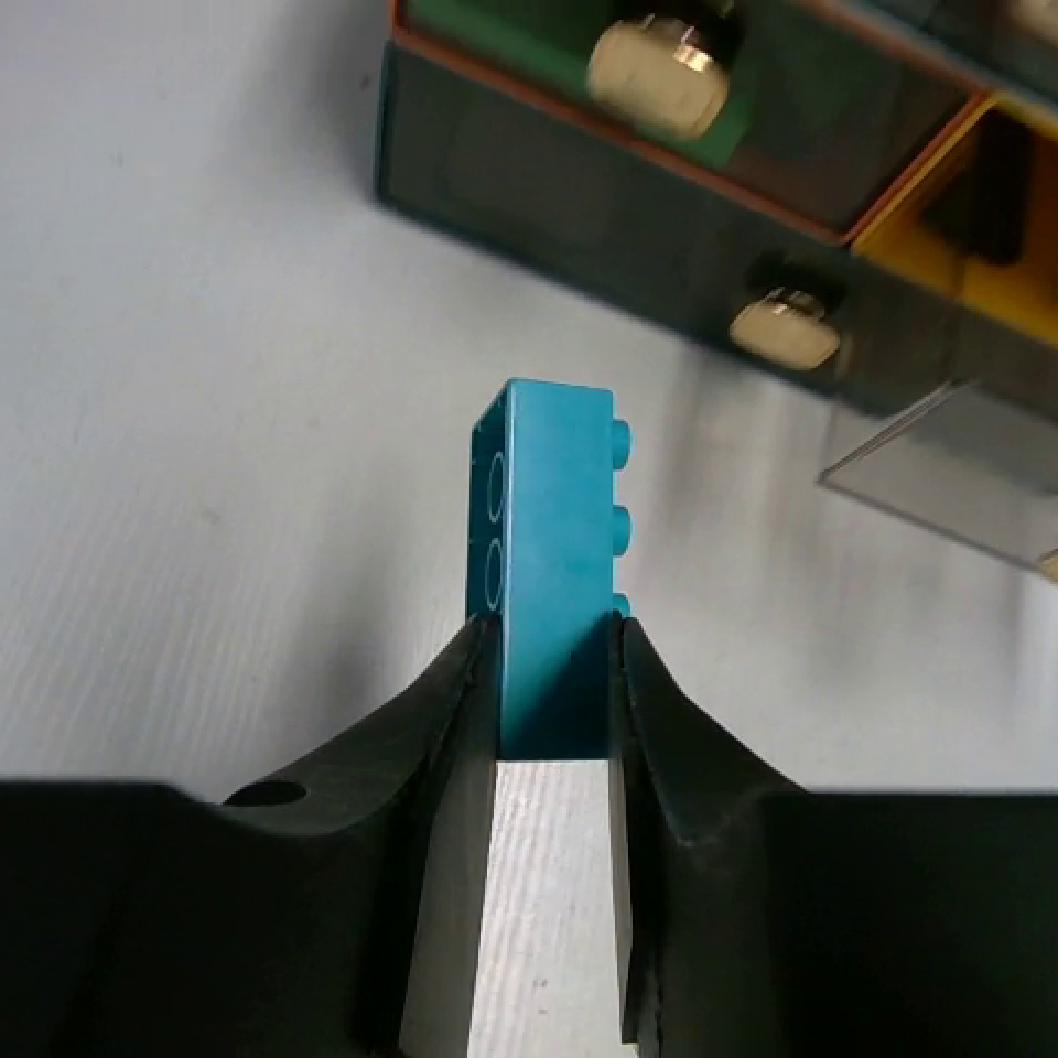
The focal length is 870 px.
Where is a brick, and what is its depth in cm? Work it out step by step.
Position in the image: (552, 508)
Edge pixels: (548, 382), (548, 759)
Span in pixels = 759 - 382 = 377 px
Real span ≈ 6.2 cm
Depth = focal length × real span / span in pixels = 870 × 6.2 / 377 = 14.3 cm
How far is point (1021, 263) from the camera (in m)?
0.313
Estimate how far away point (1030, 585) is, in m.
0.382
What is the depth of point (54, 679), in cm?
25.9
